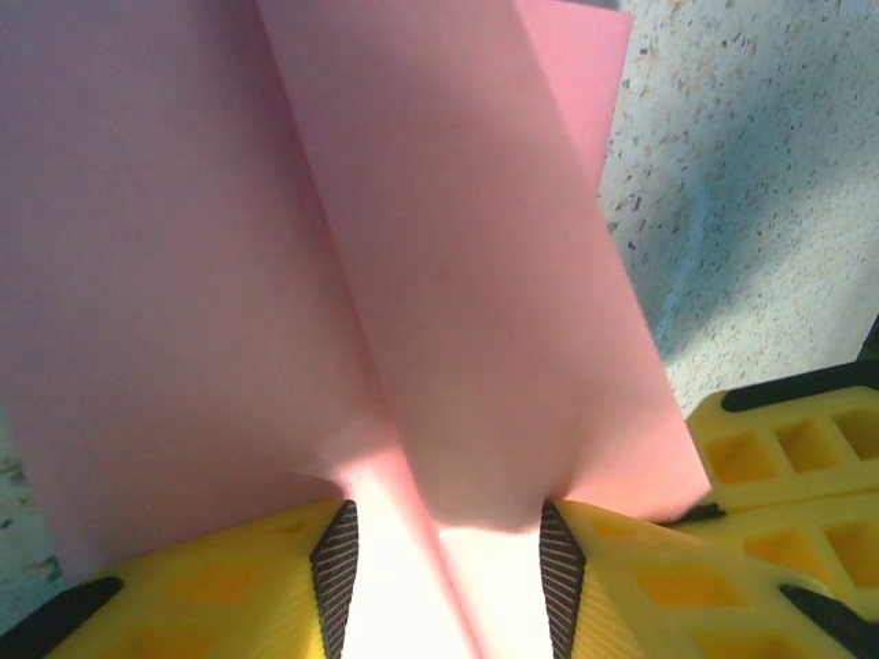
The side of the gripper that the pink-red paper near (206, 376) is on is the left.
For the arm to point straight at the pink-red paper near (206, 376), its up/down shift in the gripper's own frame is 4 centimeters up.
Relative to the camera, the pink-red paper near (206, 376) sits at a depth of 7 centimeters.
